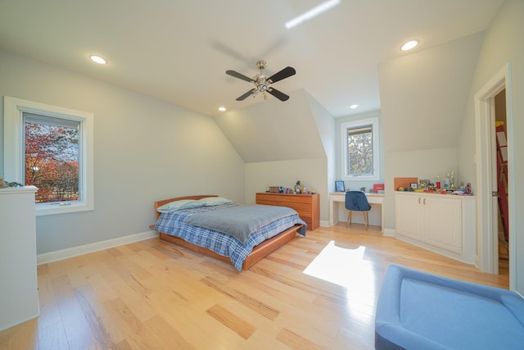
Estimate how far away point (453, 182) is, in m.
2.963
